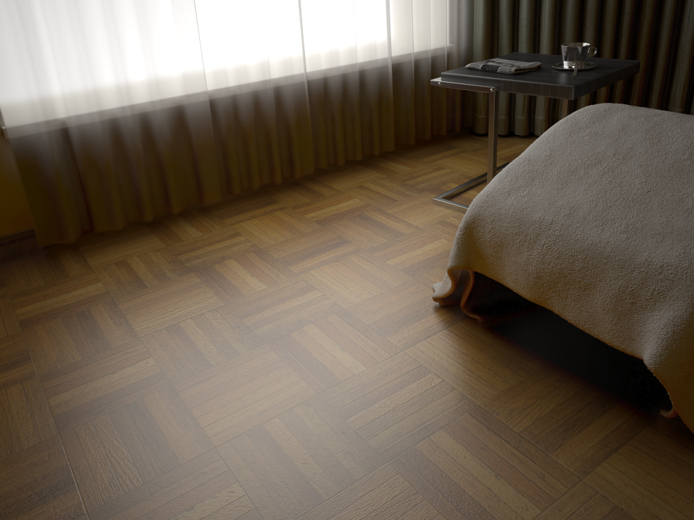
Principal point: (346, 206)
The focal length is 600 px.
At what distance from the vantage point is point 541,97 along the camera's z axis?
2996 mm

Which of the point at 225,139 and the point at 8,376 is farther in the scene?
the point at 225,139

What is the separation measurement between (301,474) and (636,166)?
0.98 metres

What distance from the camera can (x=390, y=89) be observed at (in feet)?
9.27

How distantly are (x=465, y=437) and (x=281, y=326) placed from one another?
2.03 ft

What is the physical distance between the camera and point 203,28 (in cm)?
229

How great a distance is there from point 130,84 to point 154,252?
61 cm

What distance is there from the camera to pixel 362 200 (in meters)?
2.47

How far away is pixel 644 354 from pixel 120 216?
5.96 feet

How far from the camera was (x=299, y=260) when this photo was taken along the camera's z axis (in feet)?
6.63

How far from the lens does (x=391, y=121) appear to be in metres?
2.88

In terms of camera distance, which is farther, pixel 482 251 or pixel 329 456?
pixel 482 251

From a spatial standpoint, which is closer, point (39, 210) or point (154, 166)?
point (39, 210)

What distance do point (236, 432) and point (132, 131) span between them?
50.8 inches

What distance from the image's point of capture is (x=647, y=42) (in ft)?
9.55

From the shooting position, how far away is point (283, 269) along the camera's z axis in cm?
197

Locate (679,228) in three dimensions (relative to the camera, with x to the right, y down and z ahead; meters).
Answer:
(0.65, 0.04, 1.17)

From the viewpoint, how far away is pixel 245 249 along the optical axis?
2126 millimetres

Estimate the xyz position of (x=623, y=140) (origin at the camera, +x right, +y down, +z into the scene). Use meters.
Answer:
(0.67, -0.16, 1.44)

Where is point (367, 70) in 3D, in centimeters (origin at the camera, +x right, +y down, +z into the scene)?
(10, -62, 275)

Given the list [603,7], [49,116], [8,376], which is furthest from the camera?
[603,7]

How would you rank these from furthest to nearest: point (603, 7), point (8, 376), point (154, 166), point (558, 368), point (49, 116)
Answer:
point (603, 7)
point (154, 166)
point (49, 116)
point (8, 376)
point (558, 368)

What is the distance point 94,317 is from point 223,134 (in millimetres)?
943
